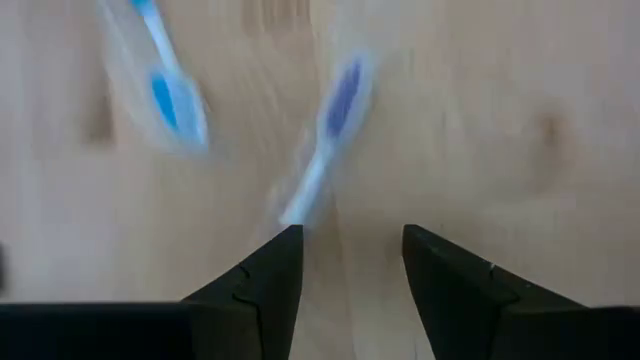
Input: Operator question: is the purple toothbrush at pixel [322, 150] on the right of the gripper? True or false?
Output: false
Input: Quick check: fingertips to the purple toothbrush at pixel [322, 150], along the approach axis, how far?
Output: 20 millimeters
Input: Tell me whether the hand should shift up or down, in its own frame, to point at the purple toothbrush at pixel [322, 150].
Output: up
